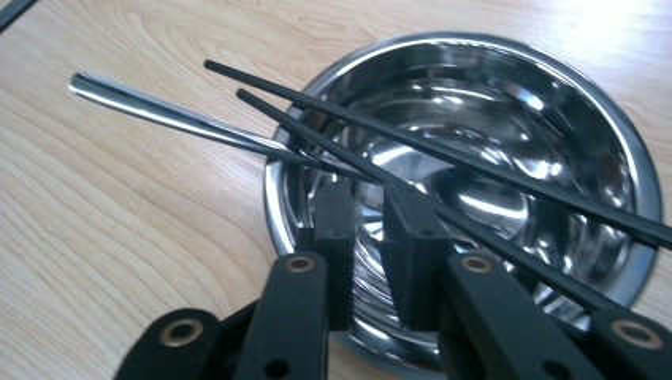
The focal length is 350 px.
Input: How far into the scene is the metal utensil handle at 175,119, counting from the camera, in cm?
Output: ~12.0 cm
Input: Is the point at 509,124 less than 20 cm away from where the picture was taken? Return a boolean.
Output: True
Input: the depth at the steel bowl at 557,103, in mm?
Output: ~140 mm
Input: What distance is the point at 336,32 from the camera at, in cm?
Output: ~23.4 cm
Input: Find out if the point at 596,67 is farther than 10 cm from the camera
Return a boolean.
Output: True
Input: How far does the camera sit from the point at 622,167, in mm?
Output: ~118 mm
